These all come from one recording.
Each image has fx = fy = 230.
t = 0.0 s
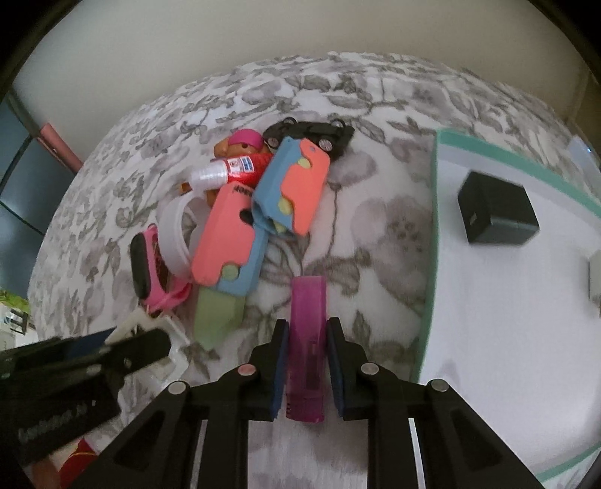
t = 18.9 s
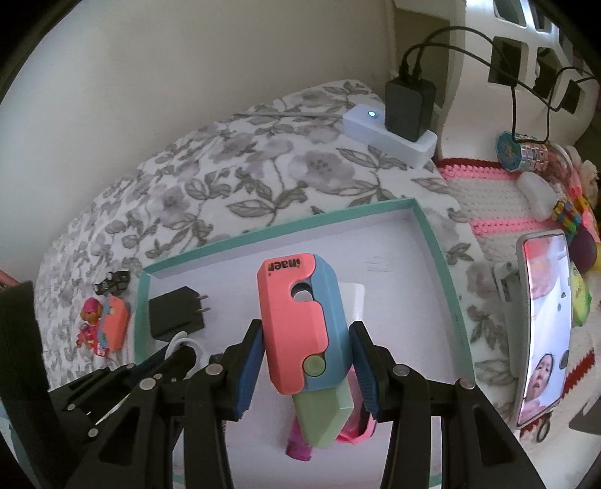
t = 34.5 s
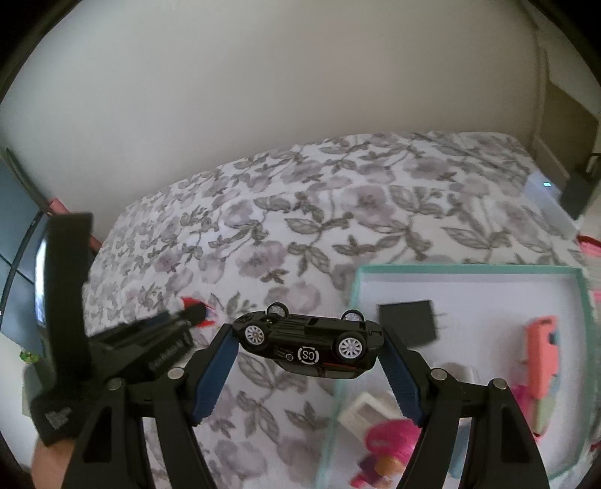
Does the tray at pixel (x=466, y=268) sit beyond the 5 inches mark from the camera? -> yes
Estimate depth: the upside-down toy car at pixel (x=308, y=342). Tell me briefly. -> It's roughly 3.7 inches from the lens.
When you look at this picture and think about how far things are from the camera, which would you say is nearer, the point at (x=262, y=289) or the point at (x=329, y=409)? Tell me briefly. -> The point at (x=329, y=409) is in front.
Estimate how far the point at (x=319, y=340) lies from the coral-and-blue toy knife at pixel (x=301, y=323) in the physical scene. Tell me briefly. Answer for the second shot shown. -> Estimated: 0.5 inches.
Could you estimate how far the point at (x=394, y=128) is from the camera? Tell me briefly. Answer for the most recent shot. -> 15.7 inches, roughly.
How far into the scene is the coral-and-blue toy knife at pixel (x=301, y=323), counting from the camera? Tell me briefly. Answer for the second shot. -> 4.3 inches.
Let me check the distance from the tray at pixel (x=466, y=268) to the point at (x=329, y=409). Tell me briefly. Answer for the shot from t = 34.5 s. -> Best guess: 7.4 inches.
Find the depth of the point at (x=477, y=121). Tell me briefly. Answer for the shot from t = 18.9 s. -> About 7.0 inches.
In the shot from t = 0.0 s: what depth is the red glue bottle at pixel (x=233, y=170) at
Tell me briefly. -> Depth: 5.4 inches.
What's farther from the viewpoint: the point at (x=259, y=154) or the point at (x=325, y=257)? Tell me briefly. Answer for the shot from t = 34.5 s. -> Farther: the point at (x=259, y=154)
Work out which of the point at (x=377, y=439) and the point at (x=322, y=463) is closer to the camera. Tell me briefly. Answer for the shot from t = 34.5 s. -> The point at (x=377, y=439) is nearer the lens.
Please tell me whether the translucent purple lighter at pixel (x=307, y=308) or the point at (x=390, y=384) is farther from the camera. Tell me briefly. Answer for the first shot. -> The translucent purple lighter at pixel (x=307, y=308), it's more distant.
